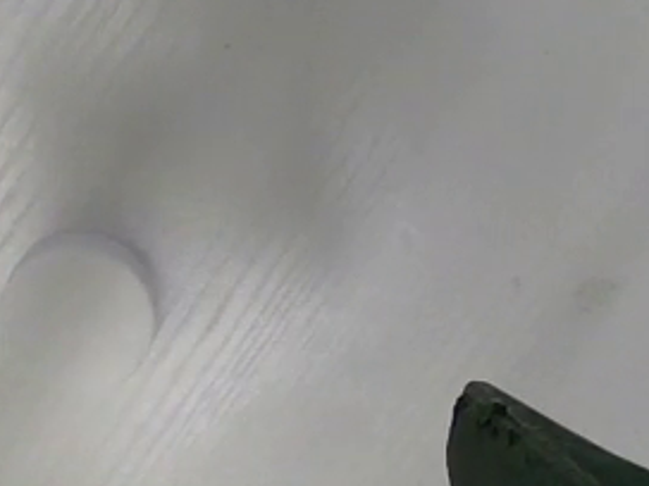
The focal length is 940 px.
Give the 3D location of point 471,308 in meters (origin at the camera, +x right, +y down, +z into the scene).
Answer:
(0.037, 0.017, 0.248)

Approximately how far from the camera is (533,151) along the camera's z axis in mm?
240

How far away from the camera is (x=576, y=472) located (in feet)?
0.343

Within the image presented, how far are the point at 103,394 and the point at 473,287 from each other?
100 millimetres

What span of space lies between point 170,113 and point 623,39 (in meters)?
0.110

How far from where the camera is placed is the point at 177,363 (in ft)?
0.788

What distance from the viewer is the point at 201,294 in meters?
0.237

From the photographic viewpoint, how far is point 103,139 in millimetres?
223

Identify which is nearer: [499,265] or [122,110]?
[122,110]

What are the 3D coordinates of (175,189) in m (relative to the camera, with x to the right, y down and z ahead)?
(-0.037, -0.013, 0.229)

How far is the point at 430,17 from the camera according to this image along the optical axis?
8.98 inches

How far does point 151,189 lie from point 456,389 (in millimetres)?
97

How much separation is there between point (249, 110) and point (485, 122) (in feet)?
0.190

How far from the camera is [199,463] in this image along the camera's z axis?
24.8cm

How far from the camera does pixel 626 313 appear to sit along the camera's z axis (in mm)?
255

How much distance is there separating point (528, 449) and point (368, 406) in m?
0.137

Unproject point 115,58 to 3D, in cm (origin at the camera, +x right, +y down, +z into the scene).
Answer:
(-5.0, -4.4, 21.9)

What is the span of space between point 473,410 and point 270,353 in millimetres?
110

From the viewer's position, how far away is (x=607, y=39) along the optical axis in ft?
0.774
